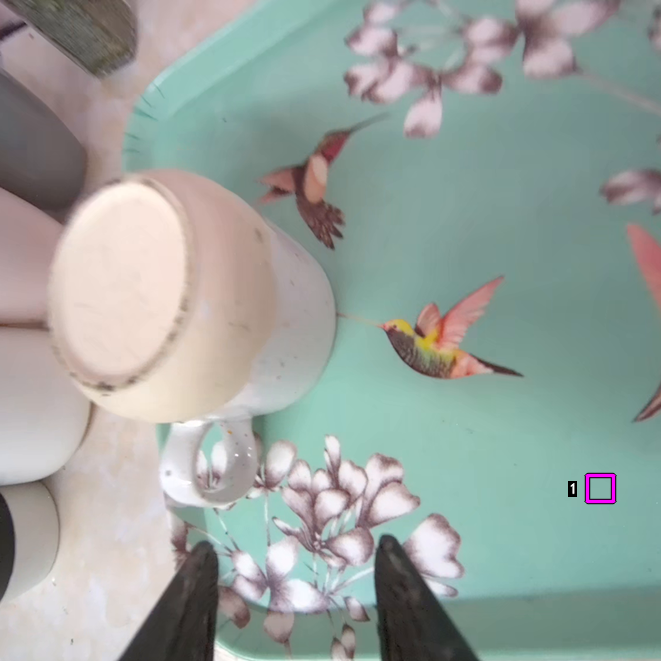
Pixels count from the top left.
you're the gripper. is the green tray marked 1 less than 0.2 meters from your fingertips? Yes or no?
Yes.

